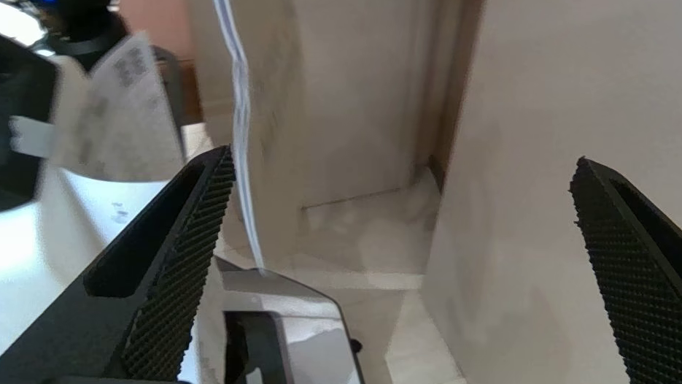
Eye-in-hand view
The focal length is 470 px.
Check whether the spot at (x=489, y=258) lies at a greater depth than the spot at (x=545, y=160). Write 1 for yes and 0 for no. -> 1
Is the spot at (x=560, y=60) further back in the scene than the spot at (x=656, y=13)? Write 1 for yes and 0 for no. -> 1
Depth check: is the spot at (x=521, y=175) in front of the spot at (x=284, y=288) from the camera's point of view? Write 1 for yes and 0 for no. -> 1
